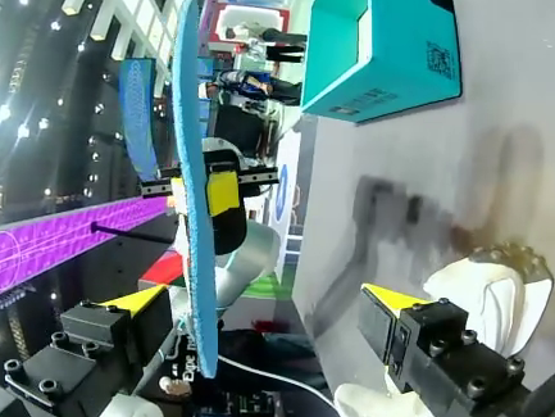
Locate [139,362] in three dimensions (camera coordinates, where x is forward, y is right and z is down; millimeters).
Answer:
(79, -50, 58)

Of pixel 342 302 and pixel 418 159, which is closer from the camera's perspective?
pixel 418 159

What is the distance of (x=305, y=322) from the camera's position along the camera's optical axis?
83.2 centimetres

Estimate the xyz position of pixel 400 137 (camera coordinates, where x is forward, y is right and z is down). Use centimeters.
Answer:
(42.4, 21.3, -11.8)

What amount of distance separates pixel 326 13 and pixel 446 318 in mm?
722

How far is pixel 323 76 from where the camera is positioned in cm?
59.0

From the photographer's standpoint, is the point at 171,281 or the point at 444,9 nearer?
the point at 444,9

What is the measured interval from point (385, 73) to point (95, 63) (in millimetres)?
8166

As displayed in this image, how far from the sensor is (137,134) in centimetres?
704.2

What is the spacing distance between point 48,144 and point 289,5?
767.0cm

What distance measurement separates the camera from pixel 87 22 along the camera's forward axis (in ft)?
14.71

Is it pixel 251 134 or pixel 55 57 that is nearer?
pixel 55 57

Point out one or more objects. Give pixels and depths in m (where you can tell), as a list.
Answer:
- insole (189, 194)
- shoe (478, 293): 0.142 m

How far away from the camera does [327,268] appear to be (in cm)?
72.3

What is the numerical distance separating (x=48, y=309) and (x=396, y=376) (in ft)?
26.90

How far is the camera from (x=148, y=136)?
710.4cm

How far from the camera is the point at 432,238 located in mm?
326

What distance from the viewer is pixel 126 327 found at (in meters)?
0.07
